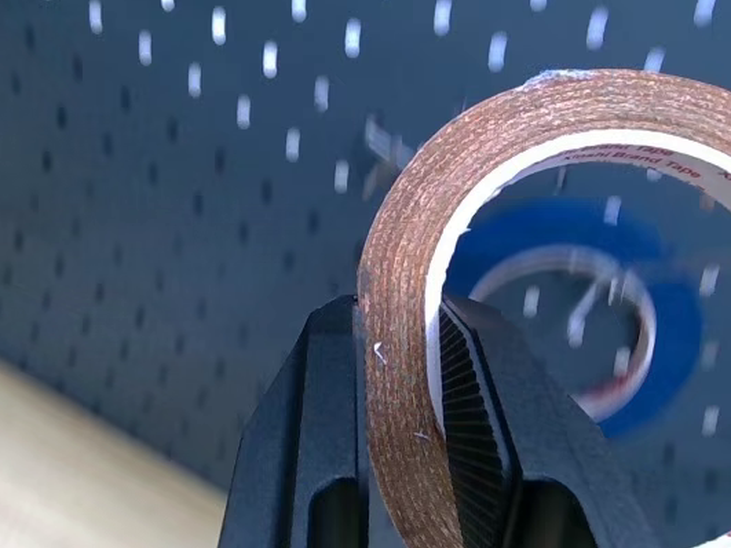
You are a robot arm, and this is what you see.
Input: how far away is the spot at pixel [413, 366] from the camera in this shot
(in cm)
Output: 9.3cm
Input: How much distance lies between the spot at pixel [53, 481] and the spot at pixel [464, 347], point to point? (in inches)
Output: 10.1in
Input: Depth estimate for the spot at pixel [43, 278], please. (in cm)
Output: 22.3cm
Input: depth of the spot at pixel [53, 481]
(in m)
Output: 0.254m
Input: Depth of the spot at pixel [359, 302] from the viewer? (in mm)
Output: 95mm
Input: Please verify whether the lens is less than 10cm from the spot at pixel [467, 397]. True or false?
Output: true
